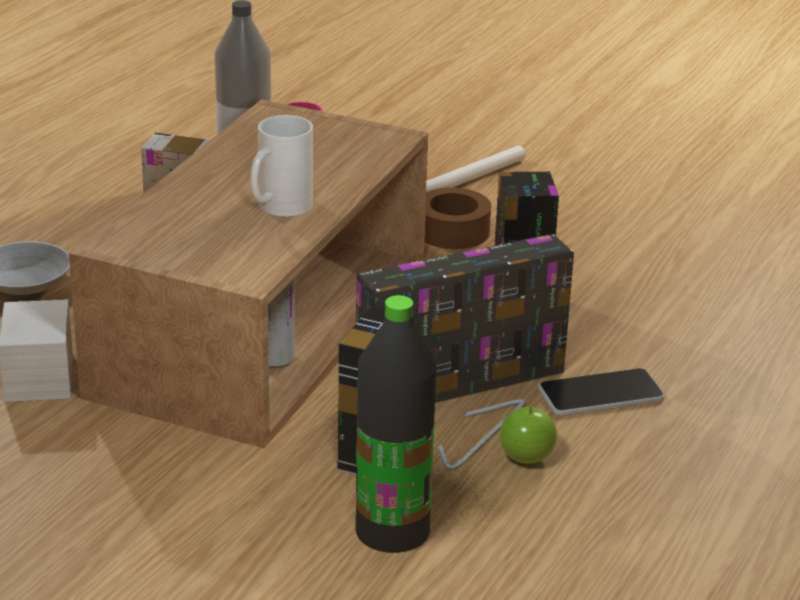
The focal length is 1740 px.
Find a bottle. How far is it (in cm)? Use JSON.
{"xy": [395, 434], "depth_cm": 193.6}
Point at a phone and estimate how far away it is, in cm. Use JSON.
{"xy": [600, 391], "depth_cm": 231.2}
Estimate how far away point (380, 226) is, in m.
2.60
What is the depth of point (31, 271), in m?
2.56
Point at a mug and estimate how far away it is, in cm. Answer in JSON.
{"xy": [284, 166], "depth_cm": 223.7}
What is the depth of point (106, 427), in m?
2.23
